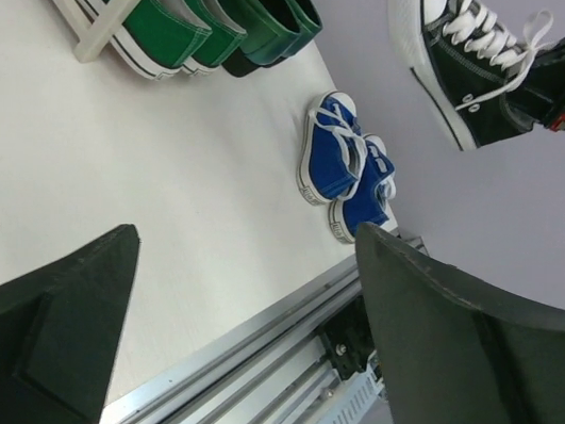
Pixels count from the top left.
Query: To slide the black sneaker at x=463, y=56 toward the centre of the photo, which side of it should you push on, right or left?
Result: right
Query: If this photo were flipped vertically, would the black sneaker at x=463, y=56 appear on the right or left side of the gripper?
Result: right
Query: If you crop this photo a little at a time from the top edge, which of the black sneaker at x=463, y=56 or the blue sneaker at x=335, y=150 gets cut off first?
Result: the black sneaker
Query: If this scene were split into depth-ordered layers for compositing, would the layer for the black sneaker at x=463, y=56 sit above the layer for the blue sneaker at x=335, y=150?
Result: yes
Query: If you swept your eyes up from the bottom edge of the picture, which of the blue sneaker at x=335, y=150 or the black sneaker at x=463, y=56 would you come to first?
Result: the blue sneaker
